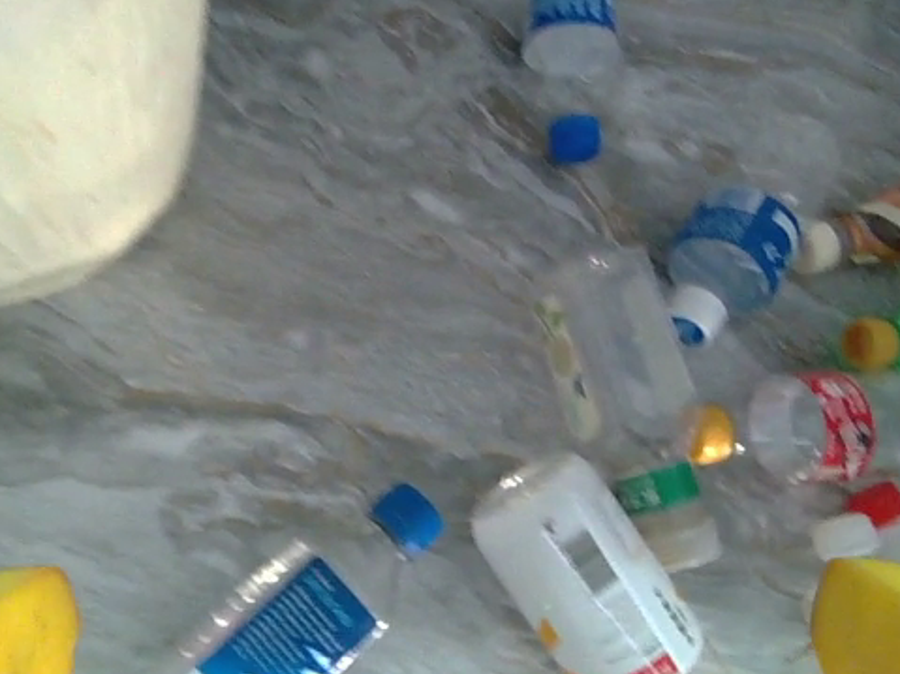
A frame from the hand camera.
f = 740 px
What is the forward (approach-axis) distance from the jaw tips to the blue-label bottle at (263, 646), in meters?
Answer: 0.136 m.
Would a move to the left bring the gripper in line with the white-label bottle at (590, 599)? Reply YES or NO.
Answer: NO.
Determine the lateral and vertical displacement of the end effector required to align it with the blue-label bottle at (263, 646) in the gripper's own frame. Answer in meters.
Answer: 0.068 m to the left and 0.166 m down.
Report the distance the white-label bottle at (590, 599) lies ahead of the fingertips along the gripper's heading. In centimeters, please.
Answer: 16.7 cm.
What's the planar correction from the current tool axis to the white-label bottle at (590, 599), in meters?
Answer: 0.066 m to the right and 0.170 m down.
